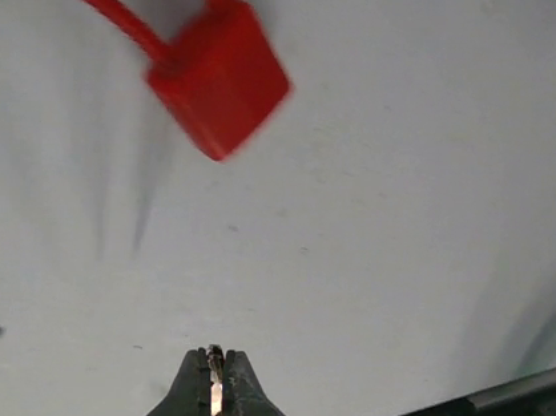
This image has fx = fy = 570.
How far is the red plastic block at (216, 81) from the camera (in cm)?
15.4
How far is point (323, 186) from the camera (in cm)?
22.3
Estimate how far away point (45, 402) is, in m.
0.22
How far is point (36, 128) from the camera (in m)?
0.16
